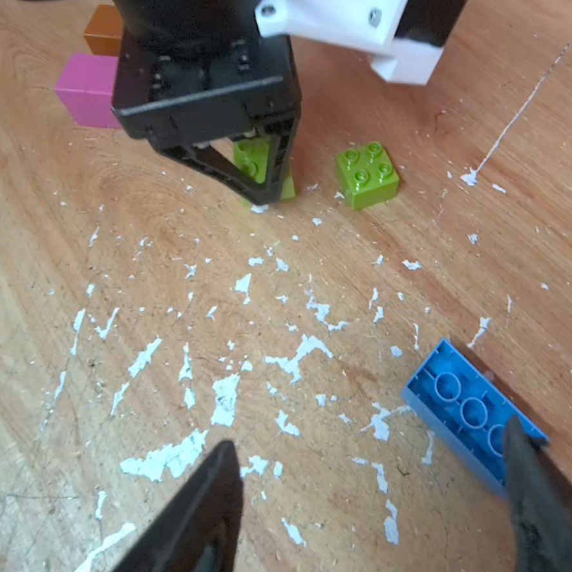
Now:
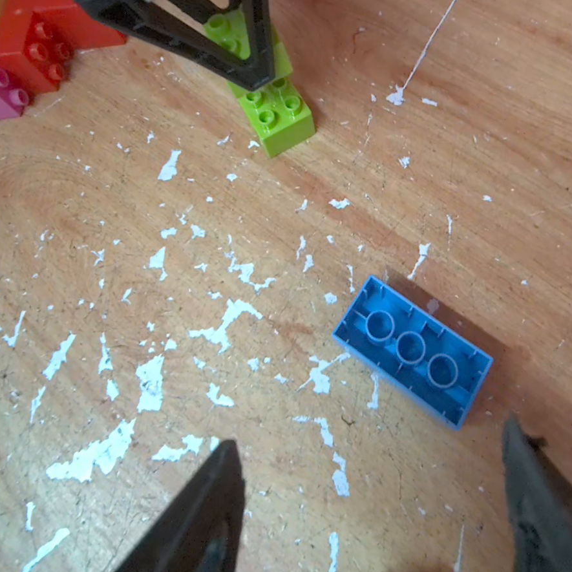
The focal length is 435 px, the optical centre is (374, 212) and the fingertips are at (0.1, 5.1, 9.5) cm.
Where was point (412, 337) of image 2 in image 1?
[473, 402]
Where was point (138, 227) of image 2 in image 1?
[229, 251]
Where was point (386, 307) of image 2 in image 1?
[450, 370]
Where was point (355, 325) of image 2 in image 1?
[422, 381]
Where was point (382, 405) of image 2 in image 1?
[435, 462]
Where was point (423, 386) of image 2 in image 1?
[480, 451]
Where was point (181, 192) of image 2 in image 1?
[271, 226]
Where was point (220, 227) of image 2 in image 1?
[302, 265]
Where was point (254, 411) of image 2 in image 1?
[318, 444]
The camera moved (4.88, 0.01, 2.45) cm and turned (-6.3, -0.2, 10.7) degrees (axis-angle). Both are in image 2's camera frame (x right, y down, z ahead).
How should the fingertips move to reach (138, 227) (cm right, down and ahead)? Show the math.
In image 1: (229, 251)
Lens distortion: small
Corrected for the turn = (229, 251) rotated by (6.3, 0.2, -10.7) degrees = (237, 229)
Parallax in x = 237 − 138 = 99 px
Pixels from centre = 237 − 374 = -137 px
Depth = (focal length × move right − pixels from centre × move ahead) / parallax = (435 × 4.88 − (-137) × 2.45) / 99 = (2122.8 − (-335.65)) / 99 = 2458.45 / 99 = 24.8 cm
Right of the camera = (x − centre x) × depth / focal length = (138 − 374) × 24.8 / 435 = -13.5 cm
Down from the camera = (y − centre y) × depth / focal length = (227 − 212) × 24.8 / 435 = 0.9 cm
From the fingertips = (right, down, depth) − fingertips = (-13.5, 0.9, 24.8) − (0.1, 5.1, 9.5) = (-13.6, -4.2, 15.3) cm
Between the fingers? no
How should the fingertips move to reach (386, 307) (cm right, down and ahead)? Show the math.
In image 1: (450, 370)
Lens distortion: small
Corrected for the turn = (450, 370) rotated by (6.3, 0.2, -10.7) degrees = (472, 302)
Parallax in x = 472 − 386 = 86 px
Pixels from centre = 472 − 374 = 98 px
Depth = (focal length × move right − pixels from centre × move ahead) / parallax = (435 × 4.88 − 98 × 2.45) / 86 = (2122.8 − 240.1) / 86 = 1882.7 / 86 = 21.9 cm
Right of the camera ≈ 0.6 cm
Down from the camera ≈ 4.4 cm
From the fingertips = (right, down, depth) − fingertips = (0.6, 4.4, 21.9) − (0.1, 5.1, 9.5) = (0.5, -0.7, 12.4) cm
Between the fingers? no
